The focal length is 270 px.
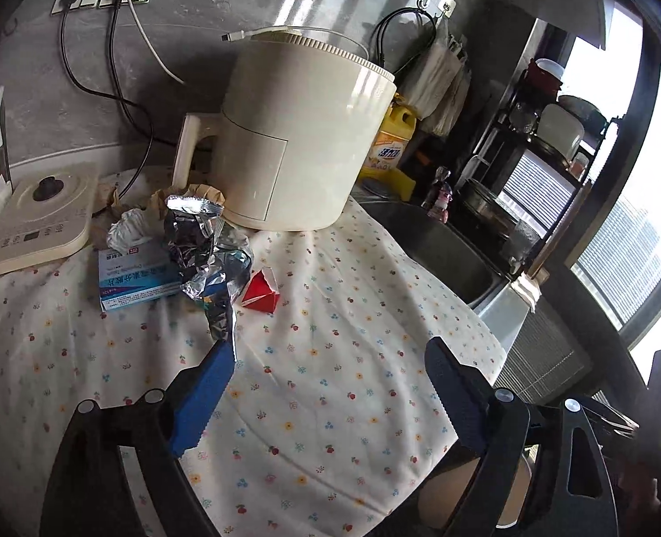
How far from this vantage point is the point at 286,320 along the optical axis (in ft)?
0.873

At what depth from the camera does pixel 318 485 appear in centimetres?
15.7

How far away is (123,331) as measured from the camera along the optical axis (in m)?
0.184

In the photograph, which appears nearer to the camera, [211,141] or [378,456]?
[378,456]

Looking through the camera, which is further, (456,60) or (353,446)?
(456,60)

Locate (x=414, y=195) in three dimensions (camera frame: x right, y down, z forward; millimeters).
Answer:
(240, -210, 725)

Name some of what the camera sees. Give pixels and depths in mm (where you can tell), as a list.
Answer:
- cream appliance [302, 141]: 279 mm
- flowered tablecloth [328, 383]: 232 mm
- white scale [39, 216]
- crumpled silver foil wrapper [205, 260]: 200 mm
- small red carton [262, 288]: 276 mm

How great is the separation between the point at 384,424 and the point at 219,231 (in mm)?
225

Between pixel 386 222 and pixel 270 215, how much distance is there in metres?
0.422

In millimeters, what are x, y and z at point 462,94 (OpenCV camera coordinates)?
(380, -499, 589)

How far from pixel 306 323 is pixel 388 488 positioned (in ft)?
0.601

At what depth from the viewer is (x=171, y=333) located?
198mm

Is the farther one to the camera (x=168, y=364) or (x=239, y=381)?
(x=239, y=381)

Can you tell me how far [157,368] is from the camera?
173 millimetres

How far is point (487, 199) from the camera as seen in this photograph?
0.613 m

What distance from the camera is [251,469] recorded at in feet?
0.497

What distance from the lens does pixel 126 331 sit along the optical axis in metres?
0.185

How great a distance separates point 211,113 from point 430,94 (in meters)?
0.544
